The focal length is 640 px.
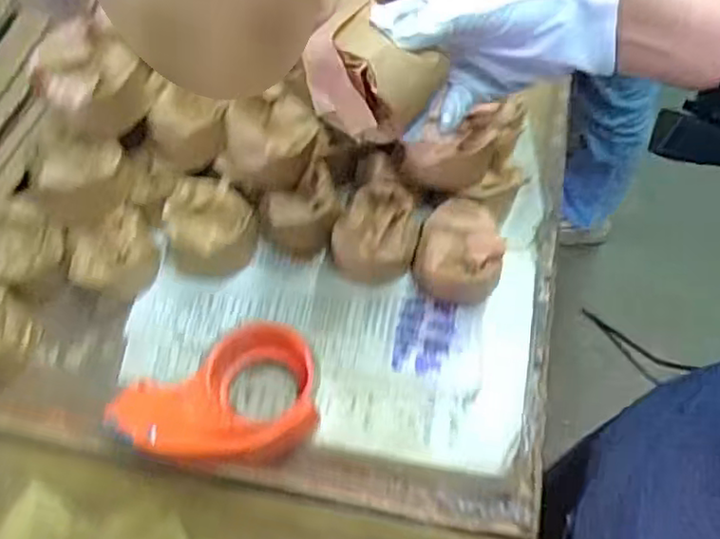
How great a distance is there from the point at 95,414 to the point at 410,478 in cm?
26.0

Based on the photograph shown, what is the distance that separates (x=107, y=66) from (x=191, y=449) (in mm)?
310

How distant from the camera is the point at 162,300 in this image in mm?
574

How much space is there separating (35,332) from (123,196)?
13.5 centimetres

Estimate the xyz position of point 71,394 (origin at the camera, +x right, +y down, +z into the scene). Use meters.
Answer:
(-0.237, 0.103, 0.525)

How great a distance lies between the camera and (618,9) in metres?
0.357

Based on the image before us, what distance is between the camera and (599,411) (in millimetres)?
1342

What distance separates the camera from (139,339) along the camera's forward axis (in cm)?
56.1

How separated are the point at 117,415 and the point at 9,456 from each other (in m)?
0.112

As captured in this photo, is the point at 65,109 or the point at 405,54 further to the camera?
the point at 65,109

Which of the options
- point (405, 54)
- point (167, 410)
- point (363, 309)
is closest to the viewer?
point (405, 54)

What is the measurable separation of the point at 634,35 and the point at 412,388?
0.304 metres

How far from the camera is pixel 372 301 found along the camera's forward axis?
57.1 cm

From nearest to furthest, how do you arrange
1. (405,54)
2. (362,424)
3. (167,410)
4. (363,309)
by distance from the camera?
(405,54)
(167,410)
(362,424)
(363,309)

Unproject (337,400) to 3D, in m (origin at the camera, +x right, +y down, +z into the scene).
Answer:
(-0.018, 0.106, 0.513)

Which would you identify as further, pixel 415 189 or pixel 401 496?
pixel 415 189

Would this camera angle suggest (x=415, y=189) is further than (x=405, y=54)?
Yes

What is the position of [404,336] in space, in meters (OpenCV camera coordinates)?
(0.038, 0.057, 0.547)

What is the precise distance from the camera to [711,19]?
1.185ft

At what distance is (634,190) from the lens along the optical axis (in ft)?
4.787

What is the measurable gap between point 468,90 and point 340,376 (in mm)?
249

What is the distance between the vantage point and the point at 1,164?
564mm

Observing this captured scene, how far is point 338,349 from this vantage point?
0.544 meters
